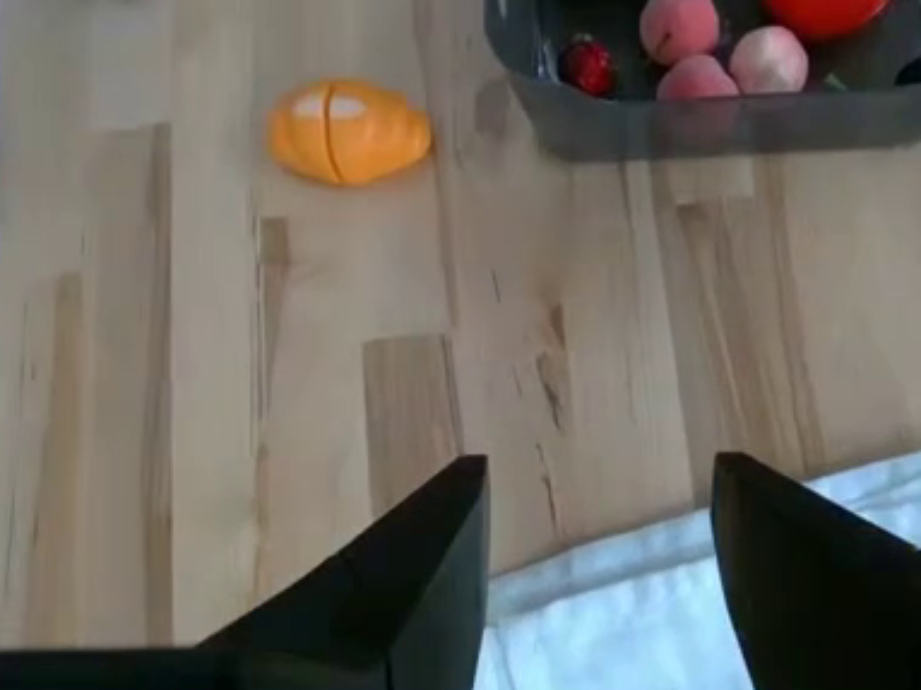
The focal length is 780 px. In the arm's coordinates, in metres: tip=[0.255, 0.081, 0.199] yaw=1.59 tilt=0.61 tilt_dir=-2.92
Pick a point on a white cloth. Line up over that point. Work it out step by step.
White cloth: pixel (657, 667)
Spot straight below the gripper: (640, 522)
Error right in the image: about 0.005 m
Error up in the image: about -0.052 m
Image right, in the arm's axes = (cos(yaw), sin(yaw)) = (cos(1.59), sin(1.59)) = (-0.019, 1.000)
Image up, in the arm's axes = (-sin(yaw), cos(yaw)) = (-1.000, -0.019)
Move = error right * image right + error up * image up = 0.005 * (-0.019, 1.000) + (-0.052) * (-1.000, -0.019) = (0.052, 0.006) m
Target = tip + move = (0.255, 0.081) + (0.052, 0.006) = (0.307, 0.087) m
Length of the move = sqrt(0.052^2 + 0.006^2) = 0.052 m
Lined up before the move (within 0.02 m)? 0.052 >= 0.02, so no
